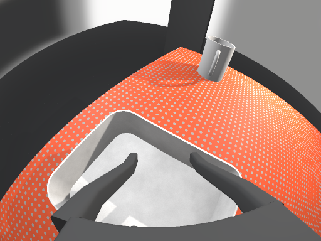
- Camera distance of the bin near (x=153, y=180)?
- roughly 17.6 cm
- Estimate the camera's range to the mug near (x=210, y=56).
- roughly 31.4 cm
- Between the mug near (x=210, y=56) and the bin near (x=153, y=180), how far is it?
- roughly 32.2 cm
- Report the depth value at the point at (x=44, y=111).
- roughly 119.2 cm
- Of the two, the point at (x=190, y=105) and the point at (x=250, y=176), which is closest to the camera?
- the point at (x=250, y=176)
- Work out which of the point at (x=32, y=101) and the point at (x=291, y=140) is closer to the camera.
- the point at (x=291, y=140)
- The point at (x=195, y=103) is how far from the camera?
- roughly 28.9 cm
